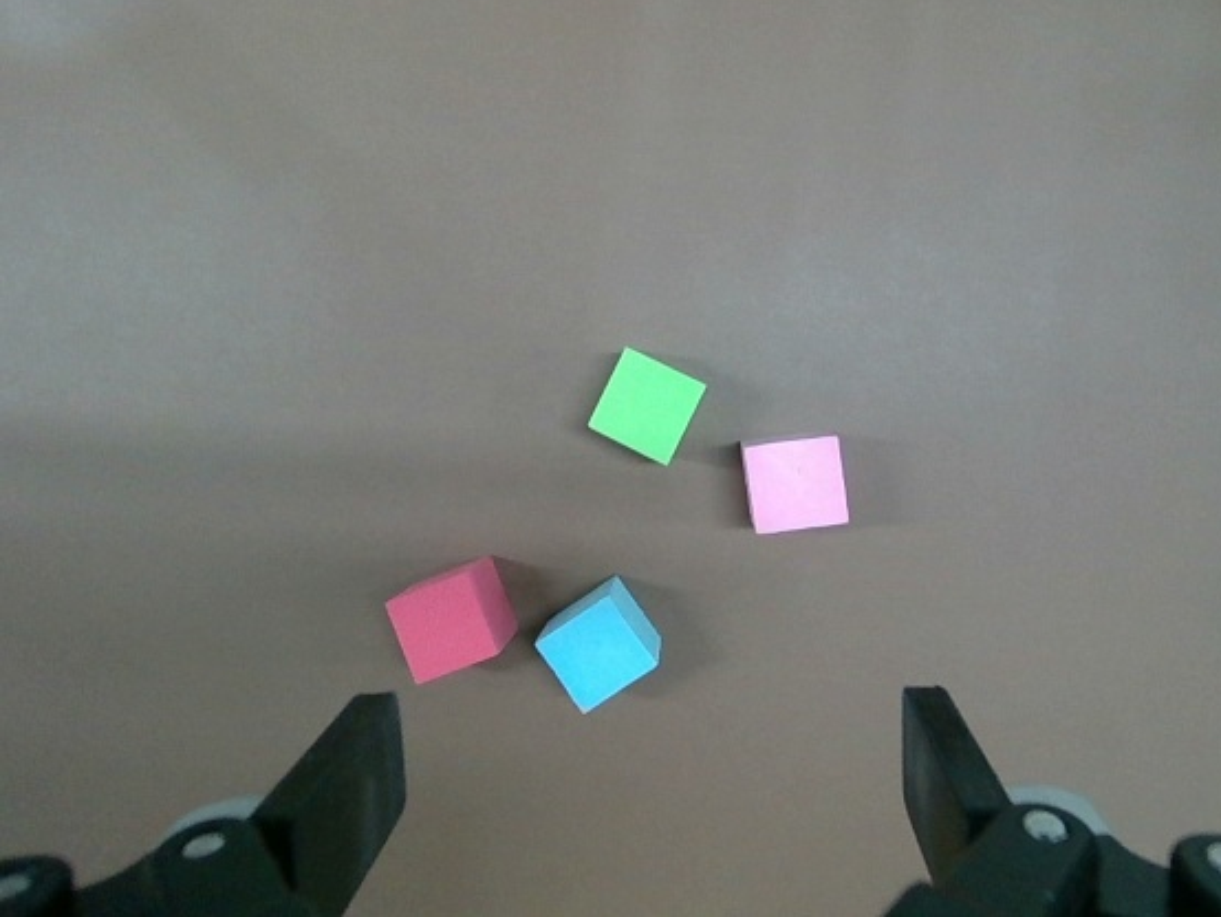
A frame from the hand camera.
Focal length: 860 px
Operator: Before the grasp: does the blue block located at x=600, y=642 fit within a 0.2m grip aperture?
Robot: yes
